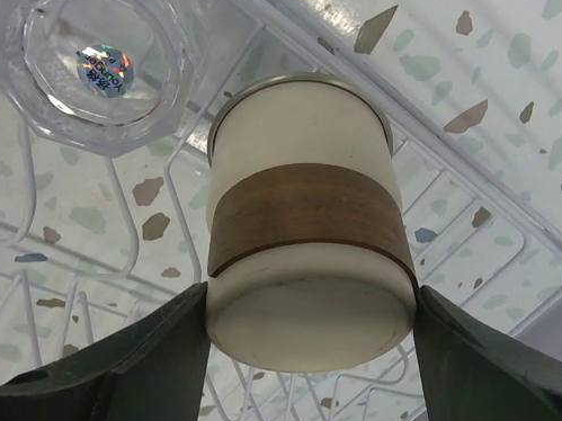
Question: I'd like the distance from the camera to the spot at pixel [267, 5]. Report lengths in cm.
Answer: 19.9

Question: Which one's nearer, the spot at pixel [556, 375] or the spot at pixel [448, 283]?
Answer: spot at pixel [556, 375]

Question: The spot at pixel [385, 221]: how much farther than the spot at pixel [526, 376]? Report lengths in cm.
Answer: 6.1

Question: If I'm looking through this camera, how far away is the spot at pixel [320, 339]? Report lengths in cm.
Answer: 13.0

Question: Based on this photo, what's the distance between the spot at pixel [448, 283] and the spot at pixel [472, 116]? Report lengths in cm.
Answer: 12.6

Question: what depth is the spot at pixel [472, 116] at
Report lengths in cm.
Answer: 24.0

